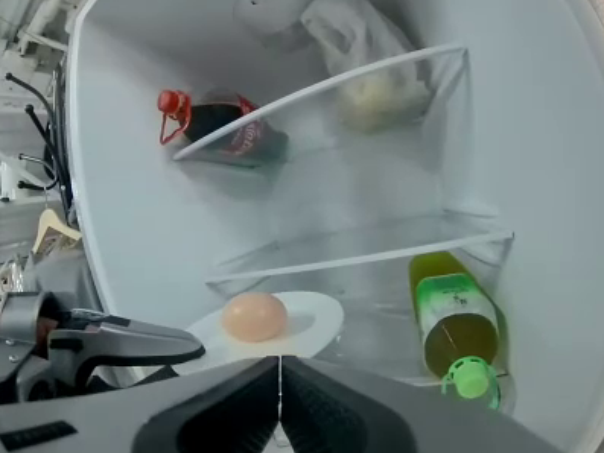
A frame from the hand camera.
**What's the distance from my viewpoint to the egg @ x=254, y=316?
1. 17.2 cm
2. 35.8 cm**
1.

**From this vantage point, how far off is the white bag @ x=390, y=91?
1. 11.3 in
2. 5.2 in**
1.

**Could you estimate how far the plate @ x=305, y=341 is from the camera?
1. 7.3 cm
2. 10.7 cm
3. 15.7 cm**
3.

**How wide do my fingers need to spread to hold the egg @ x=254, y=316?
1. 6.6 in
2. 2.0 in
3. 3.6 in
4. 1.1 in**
2.

